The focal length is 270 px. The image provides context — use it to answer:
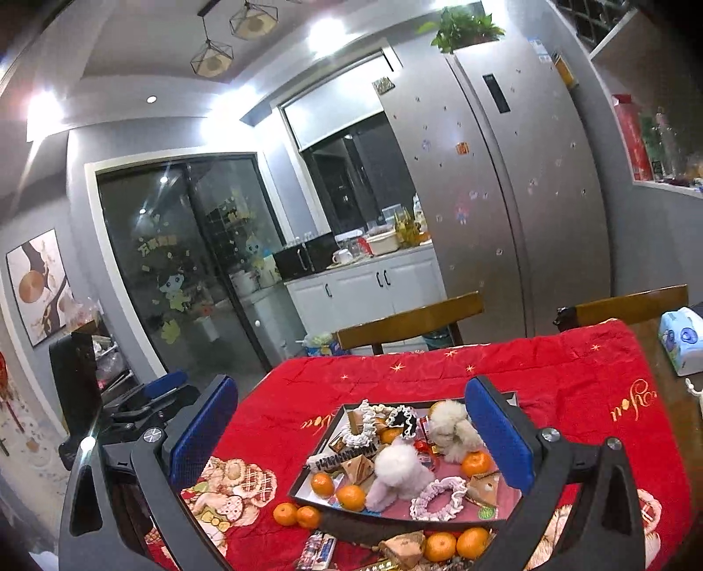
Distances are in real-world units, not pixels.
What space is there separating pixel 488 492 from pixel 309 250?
1979mm

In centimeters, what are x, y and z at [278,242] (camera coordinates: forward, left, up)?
(249.1, 68.5, 53.8)

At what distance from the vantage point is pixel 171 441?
0.063 m

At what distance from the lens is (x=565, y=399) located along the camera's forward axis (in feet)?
0.999

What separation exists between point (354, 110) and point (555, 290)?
193.4cm

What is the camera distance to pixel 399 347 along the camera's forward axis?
1923mm

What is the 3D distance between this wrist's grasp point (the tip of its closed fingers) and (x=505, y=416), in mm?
75

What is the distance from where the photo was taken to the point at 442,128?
38.24 inches

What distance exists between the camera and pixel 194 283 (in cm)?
168.2

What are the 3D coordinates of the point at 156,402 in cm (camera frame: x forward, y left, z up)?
(15.7, 14.9, -8.0)

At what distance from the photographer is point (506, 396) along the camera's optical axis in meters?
0.347

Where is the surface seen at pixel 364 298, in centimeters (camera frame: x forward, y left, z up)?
(199.0, -10.2, 0.0)

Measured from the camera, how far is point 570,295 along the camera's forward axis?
96.9 cm

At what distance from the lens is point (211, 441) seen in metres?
0.080

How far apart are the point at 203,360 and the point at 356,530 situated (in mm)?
1760

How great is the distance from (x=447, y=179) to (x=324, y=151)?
148.4 cm

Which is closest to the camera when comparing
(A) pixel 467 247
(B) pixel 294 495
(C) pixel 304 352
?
(B) pixel 294 495

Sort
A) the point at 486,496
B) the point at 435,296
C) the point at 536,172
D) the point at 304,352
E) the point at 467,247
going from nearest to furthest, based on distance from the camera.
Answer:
the point at 486,496, the point at 536,172, the point at 467,247, the point at 435,296, the point at 304,352

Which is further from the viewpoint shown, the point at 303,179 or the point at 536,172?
the point at 303,179

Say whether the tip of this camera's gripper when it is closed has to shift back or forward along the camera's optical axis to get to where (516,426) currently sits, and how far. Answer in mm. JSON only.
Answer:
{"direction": "back", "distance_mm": 59}

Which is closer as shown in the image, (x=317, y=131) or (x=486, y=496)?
(x=486, y=496)

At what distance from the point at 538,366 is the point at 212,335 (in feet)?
6.265

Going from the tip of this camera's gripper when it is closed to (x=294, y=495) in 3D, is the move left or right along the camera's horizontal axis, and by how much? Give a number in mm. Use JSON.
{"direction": "left", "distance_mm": 84}

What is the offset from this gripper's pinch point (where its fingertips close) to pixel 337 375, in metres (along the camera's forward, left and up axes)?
(0.534, 0.034, -0.157)

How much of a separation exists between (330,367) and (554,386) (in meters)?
0.543

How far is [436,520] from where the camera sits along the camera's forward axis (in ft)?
0.689
